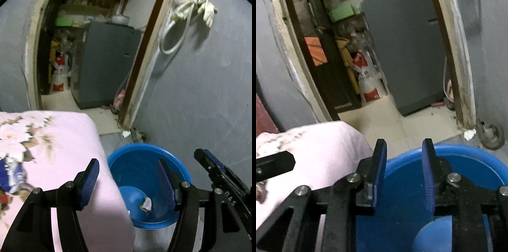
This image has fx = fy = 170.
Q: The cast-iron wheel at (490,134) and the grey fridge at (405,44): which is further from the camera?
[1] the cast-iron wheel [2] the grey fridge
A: [2]
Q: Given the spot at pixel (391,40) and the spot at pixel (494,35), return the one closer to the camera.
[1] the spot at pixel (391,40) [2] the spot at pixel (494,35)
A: [2]
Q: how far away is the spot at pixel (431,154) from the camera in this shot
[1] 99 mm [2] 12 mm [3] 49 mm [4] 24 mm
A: [1]
